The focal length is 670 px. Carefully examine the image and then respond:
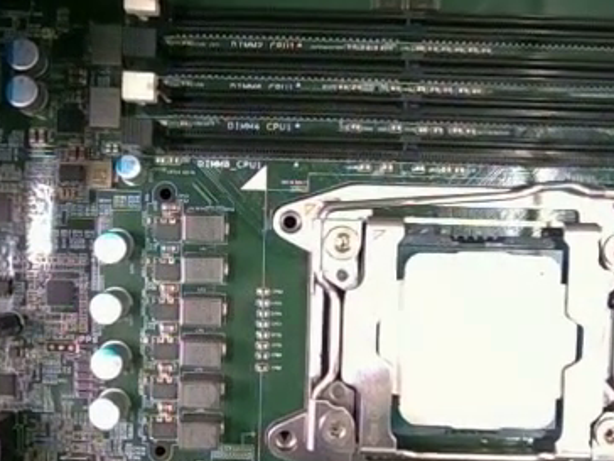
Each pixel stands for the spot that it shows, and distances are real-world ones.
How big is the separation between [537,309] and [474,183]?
1.37 inches

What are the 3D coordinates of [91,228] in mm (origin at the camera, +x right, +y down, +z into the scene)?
(-55, 0, 168)

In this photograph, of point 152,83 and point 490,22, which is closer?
point 152,83

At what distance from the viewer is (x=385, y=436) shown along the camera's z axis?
0.165m

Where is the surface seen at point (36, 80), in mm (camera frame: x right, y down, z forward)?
(-67, -37, 162)

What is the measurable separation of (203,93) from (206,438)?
0.086 m

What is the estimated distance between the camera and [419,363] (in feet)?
0.539

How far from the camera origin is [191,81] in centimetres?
16.8

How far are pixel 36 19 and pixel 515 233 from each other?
0.132m

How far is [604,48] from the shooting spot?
172 millimetres

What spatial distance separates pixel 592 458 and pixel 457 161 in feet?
0.269

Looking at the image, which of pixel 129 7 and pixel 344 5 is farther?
pixel 344 5

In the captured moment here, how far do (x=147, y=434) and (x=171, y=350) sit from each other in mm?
23

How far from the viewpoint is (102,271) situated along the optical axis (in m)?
0.167

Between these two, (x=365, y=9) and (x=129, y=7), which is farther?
(x=365, y=9)

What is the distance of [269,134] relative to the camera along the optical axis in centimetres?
16.8

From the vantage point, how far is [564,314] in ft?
0.546

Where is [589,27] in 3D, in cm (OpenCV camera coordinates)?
(7.1, -5.1, 17.2)

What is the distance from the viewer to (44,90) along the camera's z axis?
16.5 cm

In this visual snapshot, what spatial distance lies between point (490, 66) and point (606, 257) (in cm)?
5.6

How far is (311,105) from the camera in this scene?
169 mm
